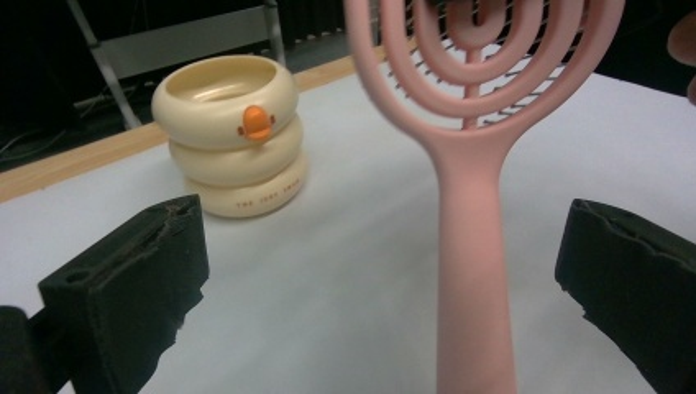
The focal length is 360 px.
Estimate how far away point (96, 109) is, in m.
1.57
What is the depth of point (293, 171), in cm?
28.3
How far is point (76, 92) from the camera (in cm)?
141.4
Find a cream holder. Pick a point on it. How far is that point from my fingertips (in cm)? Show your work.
Where the fingertips would meet: at (378, 221), depth ≈ 11.4 cm
Cream holder: at (242, 143), depth ≈ 23.7 cm
Forward = object depth - fingertip depth = 23.7 - 11.4 = 12.3 cm
Right of the fingertips ≈ -8.0 cm
Down from the fingertips ≈ -4.3 cm
Distance = √(forward² + right² + down²) = √(12.3² + (-8.0)² + (-4.3)²) = 15.3 cm
